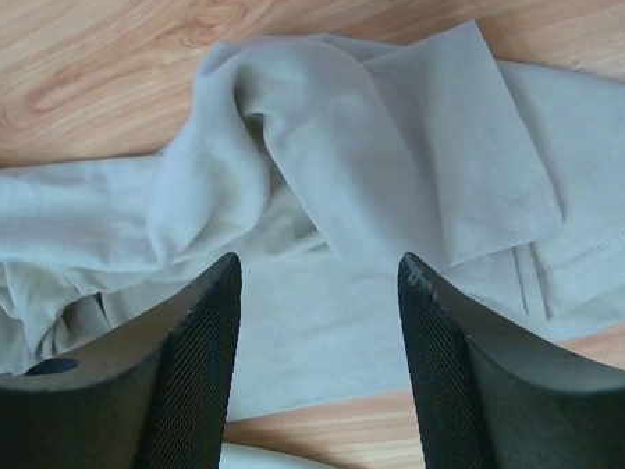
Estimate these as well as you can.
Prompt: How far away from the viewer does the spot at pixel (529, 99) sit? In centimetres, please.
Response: It's 24.2 centimetres away.

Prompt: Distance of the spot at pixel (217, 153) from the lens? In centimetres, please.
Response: Approximately 20.2 centimetres.

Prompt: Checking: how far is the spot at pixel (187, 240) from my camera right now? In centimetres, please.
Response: Approximately 27.7 centimetres.

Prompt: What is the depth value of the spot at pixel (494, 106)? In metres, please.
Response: Its depth is about 0.240 metres.

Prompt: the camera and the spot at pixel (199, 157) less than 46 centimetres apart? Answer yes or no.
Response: yes

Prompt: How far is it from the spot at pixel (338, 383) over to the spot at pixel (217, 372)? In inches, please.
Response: 8.5 inches or so.

